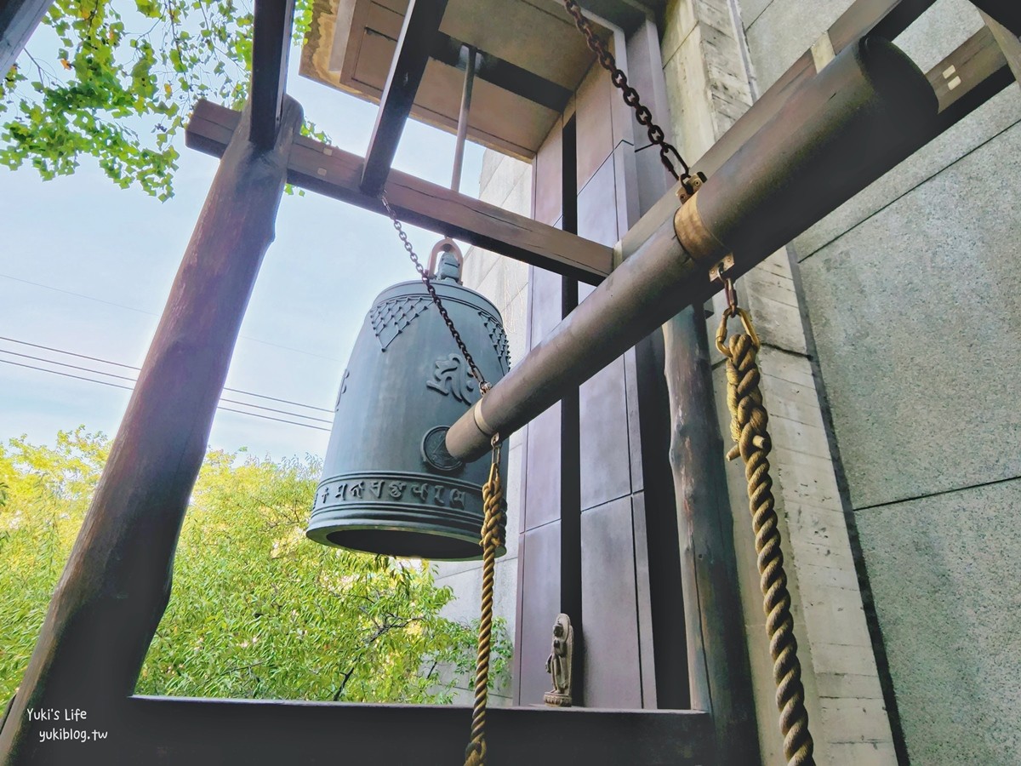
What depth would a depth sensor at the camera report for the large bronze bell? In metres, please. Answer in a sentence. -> The camera is separated from the large bronze bell by 2.66 metres.
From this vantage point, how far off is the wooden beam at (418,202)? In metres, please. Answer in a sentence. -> The wooden beam at (418,202) lies at roughly 2.53 metres from the camera.
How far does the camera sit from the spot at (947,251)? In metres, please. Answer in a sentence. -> Seen from the camera, the spot at (947,251) lies at a depth of 2.38 metres.
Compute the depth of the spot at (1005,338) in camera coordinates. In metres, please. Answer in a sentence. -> The spot at (1005,338) is at a depth of 2.16 metres.
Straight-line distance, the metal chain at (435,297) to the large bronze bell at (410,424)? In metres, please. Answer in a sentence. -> Measured in 3D, the distance from the metal chain at (435,297) to the large bronze bell at (410,424) is 0.55 metres.
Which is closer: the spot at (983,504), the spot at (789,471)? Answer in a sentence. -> Of the spot at (983,504) and the spot at (789,471), the one in front from the camera's view is the spot at (983,504).
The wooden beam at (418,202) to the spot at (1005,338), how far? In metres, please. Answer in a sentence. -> From the wooden beam at (418,202) to the spot at (1005,338) it is 2.14 metres.
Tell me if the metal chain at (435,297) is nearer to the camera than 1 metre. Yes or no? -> no
